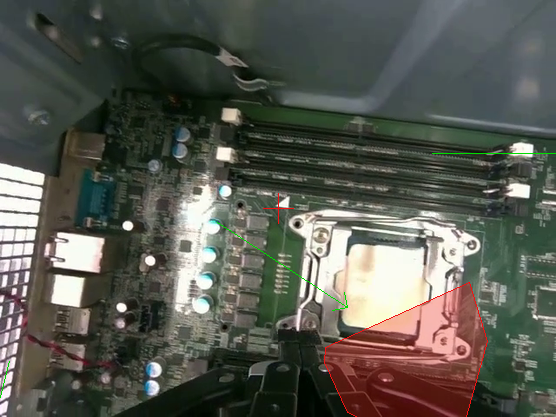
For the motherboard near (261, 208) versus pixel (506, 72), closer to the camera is pixel (506, 72).
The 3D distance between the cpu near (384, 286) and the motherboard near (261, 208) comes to 0.077 m.
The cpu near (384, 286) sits 0.179 m from the camera.
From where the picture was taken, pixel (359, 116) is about 0.192 m away.
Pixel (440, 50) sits 0.124 m from the camera.
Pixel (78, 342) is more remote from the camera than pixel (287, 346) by 0.033 m.
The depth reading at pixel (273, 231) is 0.190 m.
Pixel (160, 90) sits 0.188 m from the camera.
